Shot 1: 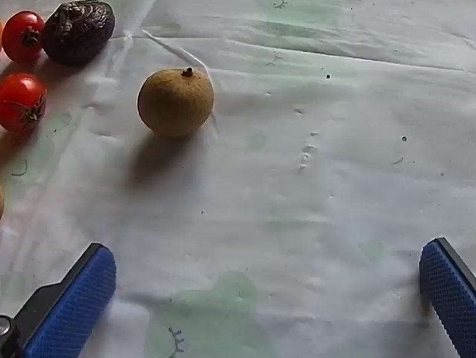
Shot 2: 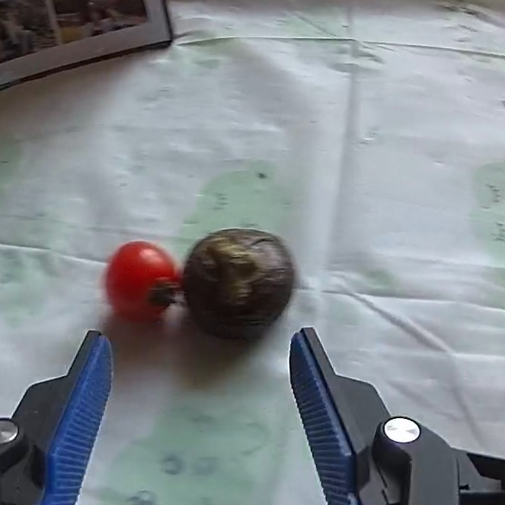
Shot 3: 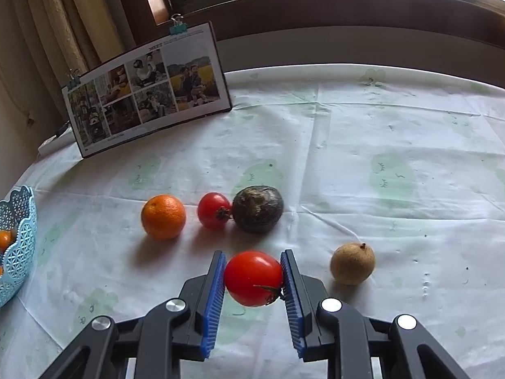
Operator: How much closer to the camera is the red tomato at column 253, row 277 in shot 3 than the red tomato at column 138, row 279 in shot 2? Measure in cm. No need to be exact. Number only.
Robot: 5
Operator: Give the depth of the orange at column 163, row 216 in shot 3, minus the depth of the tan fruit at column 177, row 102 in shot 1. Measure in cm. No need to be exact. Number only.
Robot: 6
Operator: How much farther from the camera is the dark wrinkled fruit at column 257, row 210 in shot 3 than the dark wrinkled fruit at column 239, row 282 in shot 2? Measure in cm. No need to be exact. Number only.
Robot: 3
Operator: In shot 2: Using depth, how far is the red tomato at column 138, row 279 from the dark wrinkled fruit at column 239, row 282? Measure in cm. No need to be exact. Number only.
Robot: 3
